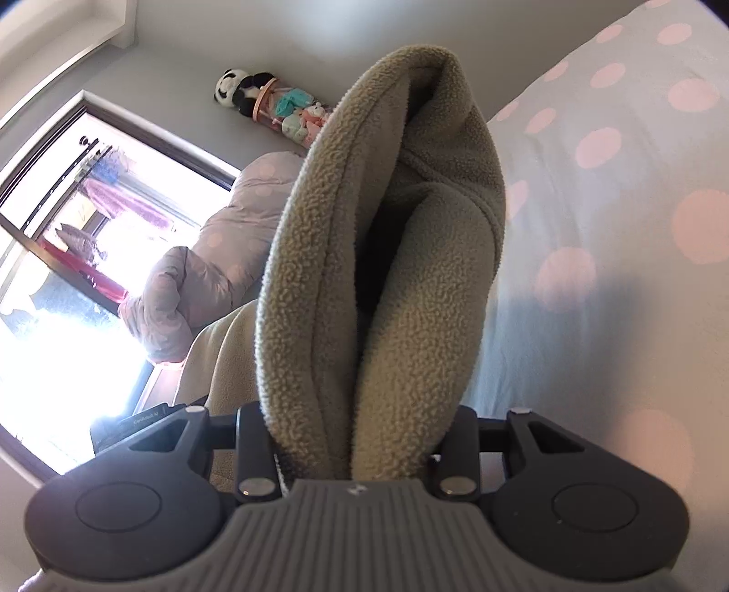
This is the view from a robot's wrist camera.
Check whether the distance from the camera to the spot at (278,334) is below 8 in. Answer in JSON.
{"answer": true}
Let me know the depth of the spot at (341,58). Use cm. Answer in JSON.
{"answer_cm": 129.8}
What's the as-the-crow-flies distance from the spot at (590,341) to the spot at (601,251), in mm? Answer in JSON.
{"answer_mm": 95}
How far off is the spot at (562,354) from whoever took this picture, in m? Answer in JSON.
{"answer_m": 0.259}
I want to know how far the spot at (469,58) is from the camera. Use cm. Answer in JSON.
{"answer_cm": 108.3}
